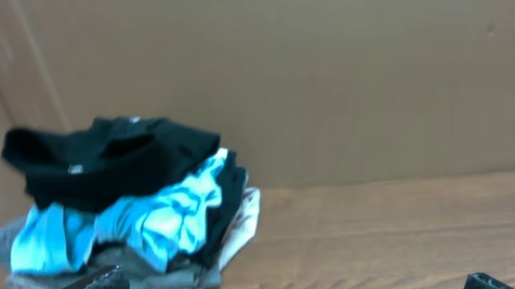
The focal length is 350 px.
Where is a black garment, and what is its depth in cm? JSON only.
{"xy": [109, 161], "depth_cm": 33.8}
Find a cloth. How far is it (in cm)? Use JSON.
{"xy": [156, 222], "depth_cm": 37.3}
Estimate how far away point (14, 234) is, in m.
0.404
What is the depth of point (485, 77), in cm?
57.1
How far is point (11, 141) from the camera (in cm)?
34.9
